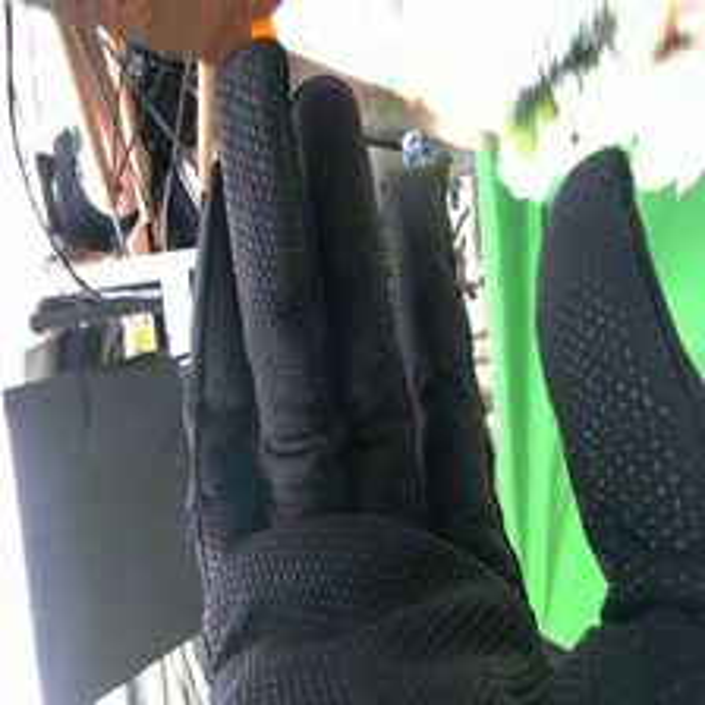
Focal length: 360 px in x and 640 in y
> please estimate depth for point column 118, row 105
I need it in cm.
79.6 centimetres.
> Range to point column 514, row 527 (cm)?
122.1 centimetres.
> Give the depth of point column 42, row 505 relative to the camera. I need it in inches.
24.4 inches.
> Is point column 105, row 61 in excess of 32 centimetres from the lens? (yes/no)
Yes.
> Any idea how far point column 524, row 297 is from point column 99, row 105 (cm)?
123.5 centimetres.
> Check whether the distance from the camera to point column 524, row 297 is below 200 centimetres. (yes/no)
Yes.
